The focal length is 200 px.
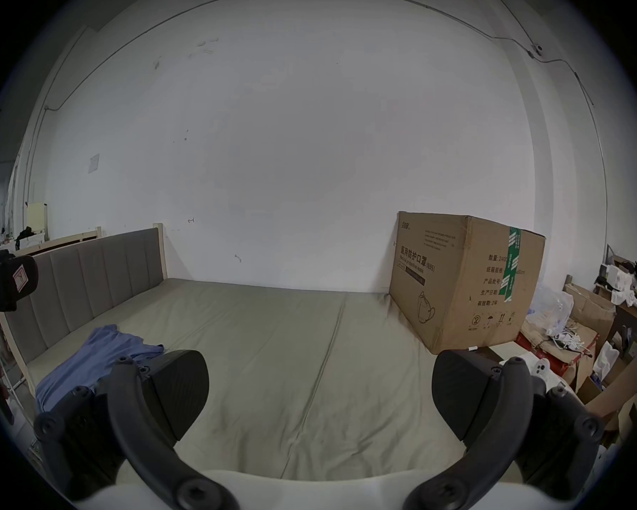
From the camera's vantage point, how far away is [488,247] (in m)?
0.506

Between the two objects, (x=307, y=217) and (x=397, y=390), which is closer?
(x=397, y=390)

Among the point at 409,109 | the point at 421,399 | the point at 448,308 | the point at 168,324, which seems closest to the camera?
the point at 421,399

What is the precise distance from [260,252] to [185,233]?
0.536 metres

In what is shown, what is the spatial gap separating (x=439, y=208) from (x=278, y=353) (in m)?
1.170

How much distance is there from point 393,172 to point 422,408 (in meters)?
1.112

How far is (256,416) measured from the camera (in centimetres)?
35.1

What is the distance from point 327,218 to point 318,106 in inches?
26.56

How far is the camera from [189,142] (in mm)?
986

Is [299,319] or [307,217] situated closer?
[299,319]

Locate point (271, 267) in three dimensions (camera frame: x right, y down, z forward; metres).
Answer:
(-0.278, 0.072, 1.156)

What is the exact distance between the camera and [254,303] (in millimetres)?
940

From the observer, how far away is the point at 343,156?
102.9cm

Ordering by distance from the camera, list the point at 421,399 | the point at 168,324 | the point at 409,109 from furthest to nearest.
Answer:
the point at 409,109, the point at 168,324, the point at 421,399

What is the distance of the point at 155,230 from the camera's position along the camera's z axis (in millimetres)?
1021

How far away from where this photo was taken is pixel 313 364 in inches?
21.94

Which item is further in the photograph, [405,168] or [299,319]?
[405,168]

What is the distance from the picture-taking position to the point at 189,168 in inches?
40.33

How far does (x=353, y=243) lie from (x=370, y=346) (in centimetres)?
61.7

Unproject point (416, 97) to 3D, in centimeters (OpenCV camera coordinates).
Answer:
(61.6, -100.0, 91.3)

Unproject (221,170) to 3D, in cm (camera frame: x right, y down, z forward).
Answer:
(-57.0, -49.9, 103.6)

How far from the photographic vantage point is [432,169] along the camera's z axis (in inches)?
40.49

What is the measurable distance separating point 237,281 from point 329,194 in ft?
2.482
